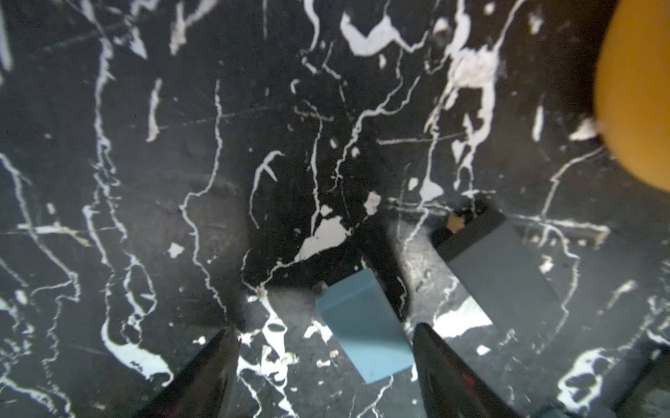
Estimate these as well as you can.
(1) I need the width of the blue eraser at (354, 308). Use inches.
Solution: Looks like 1.0in.
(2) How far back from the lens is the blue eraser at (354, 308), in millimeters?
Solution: The depth is 87mm.
